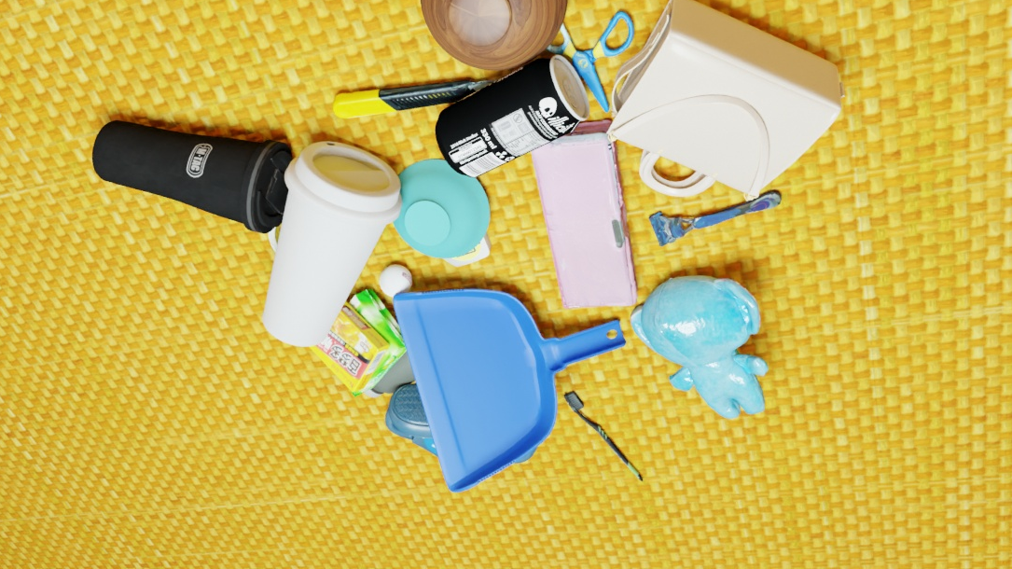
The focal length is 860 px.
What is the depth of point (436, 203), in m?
0.95
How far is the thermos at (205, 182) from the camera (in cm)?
97.9
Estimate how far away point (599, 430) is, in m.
1.15
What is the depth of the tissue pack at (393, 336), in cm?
108.7
